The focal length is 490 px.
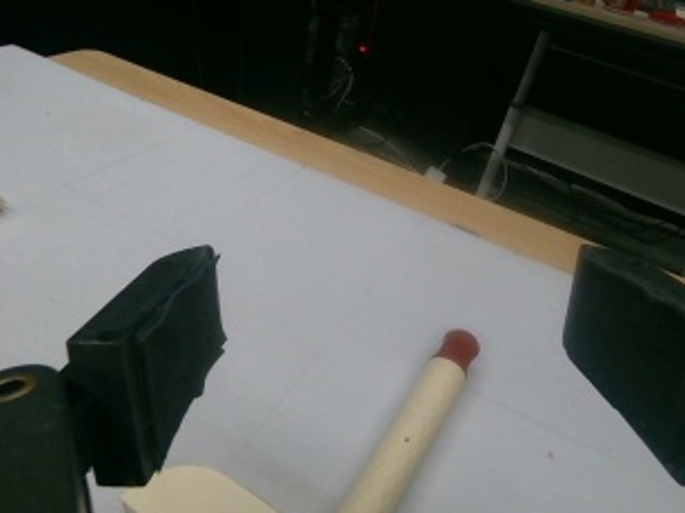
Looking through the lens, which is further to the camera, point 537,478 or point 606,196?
point 606,196

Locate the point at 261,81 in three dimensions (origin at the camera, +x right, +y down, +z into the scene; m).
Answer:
(-0.263, -0.570, 1.577)

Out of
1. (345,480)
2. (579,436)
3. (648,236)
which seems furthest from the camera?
(648,236)

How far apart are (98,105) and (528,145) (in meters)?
1.41

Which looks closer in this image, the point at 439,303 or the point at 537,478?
the point at 537,478

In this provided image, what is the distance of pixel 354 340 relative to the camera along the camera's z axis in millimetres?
291

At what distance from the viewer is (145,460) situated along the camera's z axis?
0.07 m

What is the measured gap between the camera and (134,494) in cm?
18.7

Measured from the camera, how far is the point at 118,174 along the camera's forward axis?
0.39 metres

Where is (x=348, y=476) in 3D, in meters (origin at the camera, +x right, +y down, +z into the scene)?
(0.003, 0.104, 0.226)

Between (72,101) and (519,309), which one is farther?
(72,101)

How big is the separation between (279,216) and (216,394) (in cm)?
16.5

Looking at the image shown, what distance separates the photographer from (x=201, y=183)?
40.0 centimetres

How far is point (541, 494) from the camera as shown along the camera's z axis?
231 mm

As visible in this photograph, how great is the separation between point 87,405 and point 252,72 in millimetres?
1626

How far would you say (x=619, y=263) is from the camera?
3.40 inches

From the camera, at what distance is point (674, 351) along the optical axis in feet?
0.23

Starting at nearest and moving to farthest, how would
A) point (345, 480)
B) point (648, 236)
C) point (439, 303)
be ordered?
1. point (345, 480)
2. point (439, 303)
3. point (648, 236)

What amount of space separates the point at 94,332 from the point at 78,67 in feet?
2.08

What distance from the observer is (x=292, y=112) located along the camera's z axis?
1.68 metres

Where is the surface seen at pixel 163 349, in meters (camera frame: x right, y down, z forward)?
(-0.027, 0.014, 0.074)

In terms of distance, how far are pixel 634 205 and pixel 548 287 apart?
1.66m

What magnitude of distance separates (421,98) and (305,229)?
5.384ft
